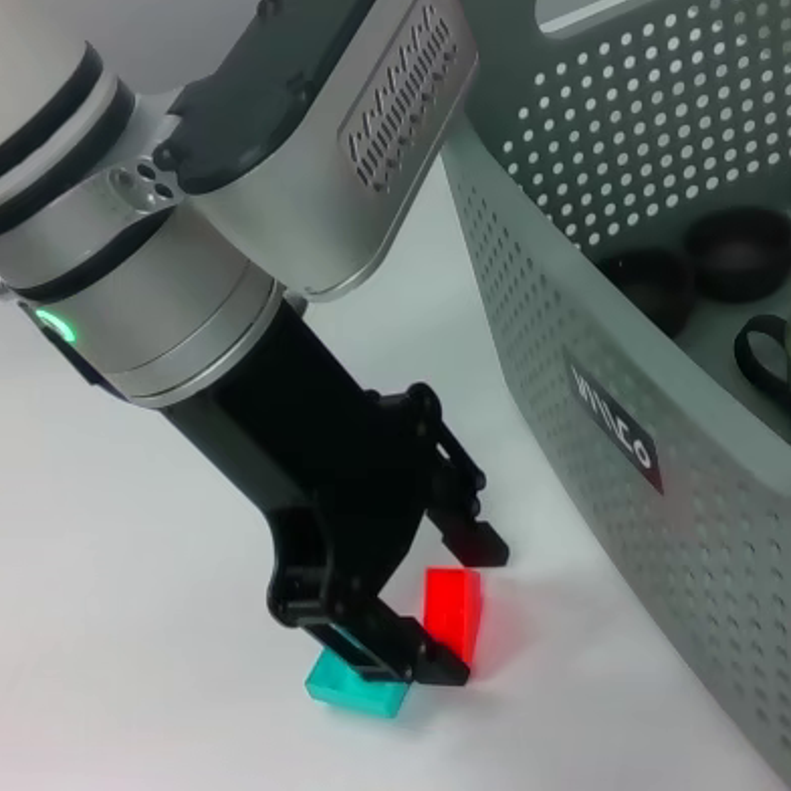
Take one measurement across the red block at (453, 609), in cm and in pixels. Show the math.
True span ≈ 2.7 cm
Edge pixels: (453, 568), (453, 650)
Span in pixels = 650 - 568 = 82 px
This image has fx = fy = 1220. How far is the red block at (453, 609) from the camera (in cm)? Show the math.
Depth = focal length * true span / span in pixels = 1220 * 2.7 / 82 = 40.2 cm
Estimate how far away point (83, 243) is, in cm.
27.8
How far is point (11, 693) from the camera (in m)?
0.450
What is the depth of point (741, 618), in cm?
31.6
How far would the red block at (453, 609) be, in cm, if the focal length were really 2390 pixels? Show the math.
Depth = focal length * true span / span in pixels = 2390 * 2.7 / 82 = 78.7 cm
